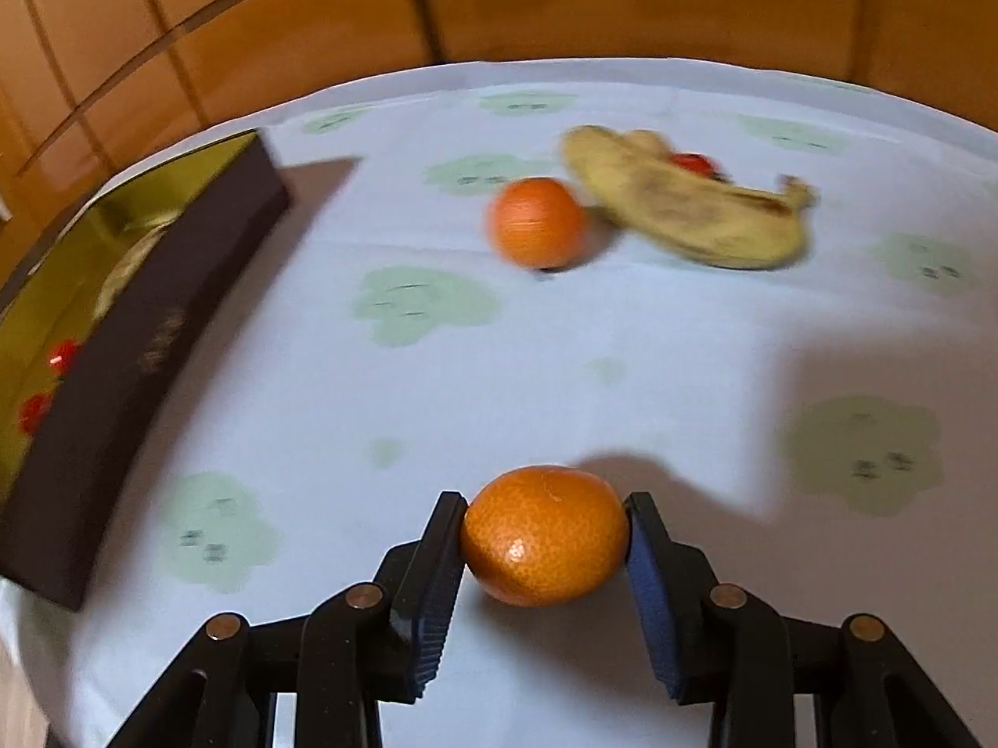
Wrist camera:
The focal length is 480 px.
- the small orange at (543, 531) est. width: 4 centimetres
